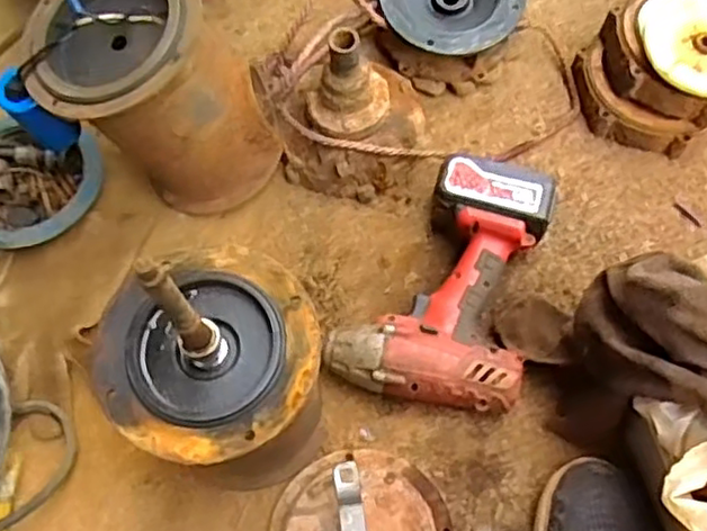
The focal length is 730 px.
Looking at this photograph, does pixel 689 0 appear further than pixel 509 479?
Yes

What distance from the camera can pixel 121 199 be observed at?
0.732 m

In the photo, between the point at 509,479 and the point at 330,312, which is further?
the point at 330,312

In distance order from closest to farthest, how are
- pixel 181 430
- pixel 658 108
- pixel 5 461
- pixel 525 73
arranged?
pixel 181 430 → pixel 5 461 → pixel 658 108 → pixel 525 73

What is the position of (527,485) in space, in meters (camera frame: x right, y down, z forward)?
(0.150, 0.190, 0.631)

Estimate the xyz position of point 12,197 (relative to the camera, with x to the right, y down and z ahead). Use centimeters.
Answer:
(-33.9, -6.8, 72.7)

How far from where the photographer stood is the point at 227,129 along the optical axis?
651mm

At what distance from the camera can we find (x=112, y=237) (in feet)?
2.361

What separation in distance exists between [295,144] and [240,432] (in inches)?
13.55

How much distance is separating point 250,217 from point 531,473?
0.358 metres

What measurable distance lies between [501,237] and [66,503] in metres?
0.449

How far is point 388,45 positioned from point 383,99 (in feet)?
0.351

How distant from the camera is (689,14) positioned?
2.344 feet

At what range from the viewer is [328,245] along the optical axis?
72.4cm

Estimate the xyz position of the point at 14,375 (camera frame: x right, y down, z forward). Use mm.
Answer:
(-305, 99, 657)

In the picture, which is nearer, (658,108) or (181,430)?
(181,430)

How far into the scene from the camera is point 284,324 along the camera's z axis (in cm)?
49.0

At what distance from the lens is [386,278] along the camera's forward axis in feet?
2.336

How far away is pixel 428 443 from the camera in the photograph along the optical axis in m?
0.649

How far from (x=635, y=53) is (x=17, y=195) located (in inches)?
24.61

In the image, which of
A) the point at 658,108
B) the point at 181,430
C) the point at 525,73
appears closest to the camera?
the point at 181,430

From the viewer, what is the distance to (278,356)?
484 millimetres

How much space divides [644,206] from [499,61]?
220 mm
